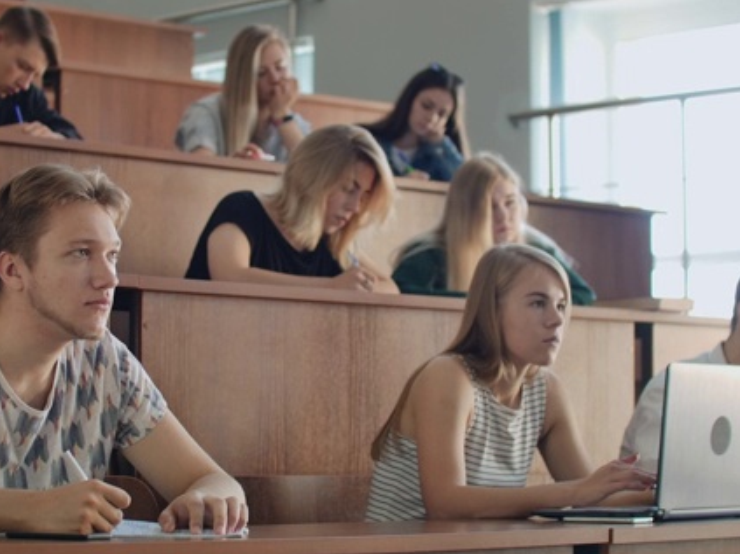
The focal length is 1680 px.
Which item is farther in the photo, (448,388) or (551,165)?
(551,165)

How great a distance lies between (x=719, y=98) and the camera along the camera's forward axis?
23.5 ft

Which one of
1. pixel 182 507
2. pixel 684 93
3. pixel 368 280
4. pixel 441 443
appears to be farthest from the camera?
pixel 684 93

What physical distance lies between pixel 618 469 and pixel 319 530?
2.03ft

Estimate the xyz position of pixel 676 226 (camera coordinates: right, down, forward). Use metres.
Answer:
(1.31, -0.22, 7.25)

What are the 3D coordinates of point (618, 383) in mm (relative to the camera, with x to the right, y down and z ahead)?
(524, 226, 3580)

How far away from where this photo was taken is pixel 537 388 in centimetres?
296

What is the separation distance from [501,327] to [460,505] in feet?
1.33

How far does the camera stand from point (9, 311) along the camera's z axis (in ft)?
7.06

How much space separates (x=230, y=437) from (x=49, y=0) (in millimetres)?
7382

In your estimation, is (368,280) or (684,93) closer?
(368,280)

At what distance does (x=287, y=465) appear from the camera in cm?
297

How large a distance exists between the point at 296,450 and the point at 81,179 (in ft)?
3.07

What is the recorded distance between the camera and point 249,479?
2.58 meters

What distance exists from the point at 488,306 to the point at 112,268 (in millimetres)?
862

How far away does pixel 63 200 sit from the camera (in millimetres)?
2166

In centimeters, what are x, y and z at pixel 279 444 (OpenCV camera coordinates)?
(-16, 30, 296)

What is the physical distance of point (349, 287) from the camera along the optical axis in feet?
11.1

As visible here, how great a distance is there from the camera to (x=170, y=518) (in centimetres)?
199

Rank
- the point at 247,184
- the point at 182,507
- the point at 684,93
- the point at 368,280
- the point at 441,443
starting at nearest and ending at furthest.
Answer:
1. the point at 182,507
2. the point at 441,443
3. the point at 368,280
4. the point at 247,184
5. the point at 684,93

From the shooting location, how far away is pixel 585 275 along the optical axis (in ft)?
15.8

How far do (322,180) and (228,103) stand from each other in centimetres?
118

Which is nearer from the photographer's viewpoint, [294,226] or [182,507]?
[182,507]
